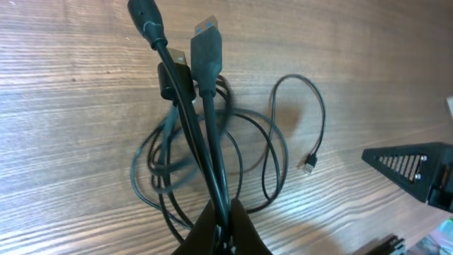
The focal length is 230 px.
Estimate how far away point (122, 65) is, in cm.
22.8
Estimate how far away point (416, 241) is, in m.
0.571
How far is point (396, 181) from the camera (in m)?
0.263
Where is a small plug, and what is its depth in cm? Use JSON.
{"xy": [312, 159], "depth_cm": 36.7}
